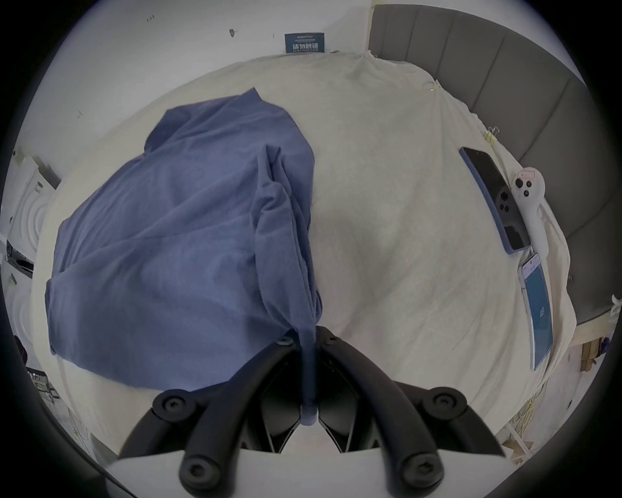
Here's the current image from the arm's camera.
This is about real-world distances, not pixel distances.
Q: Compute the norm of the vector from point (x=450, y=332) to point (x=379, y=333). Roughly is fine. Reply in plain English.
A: The 3D distance between point (x=450, y=332) and point (x=379, y=333) comes to 7 centimeters.
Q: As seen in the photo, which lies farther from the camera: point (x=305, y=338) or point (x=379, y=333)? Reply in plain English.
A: As for point (x=305, y=338) and point (x=379, y=333), the farther away is point (x=379, y=333).
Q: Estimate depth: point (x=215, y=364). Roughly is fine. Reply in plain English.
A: From the look of it, point (x=215, y=364) is 11 centimeters from the camera.
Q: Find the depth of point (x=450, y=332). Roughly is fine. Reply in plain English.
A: From the look of it, point (x=450, y=332) is 11 centimeters from the camera.
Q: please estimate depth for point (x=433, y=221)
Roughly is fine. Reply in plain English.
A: The depth of point (x=433, y=221) is 15 centimeters.
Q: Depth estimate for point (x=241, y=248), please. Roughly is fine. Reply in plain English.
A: Along the camera's viewing axis, point (x=241, y=248) is 14 centimeters out.
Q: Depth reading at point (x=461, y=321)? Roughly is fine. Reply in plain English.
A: Looking through the camera, point (x=461, y=321) is about 11 centimeters away.
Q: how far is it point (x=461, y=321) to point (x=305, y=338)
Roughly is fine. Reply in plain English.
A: Measured point to point, point (x=461, y=321) and point (x=305, y=338) are 13 centimeters apart.
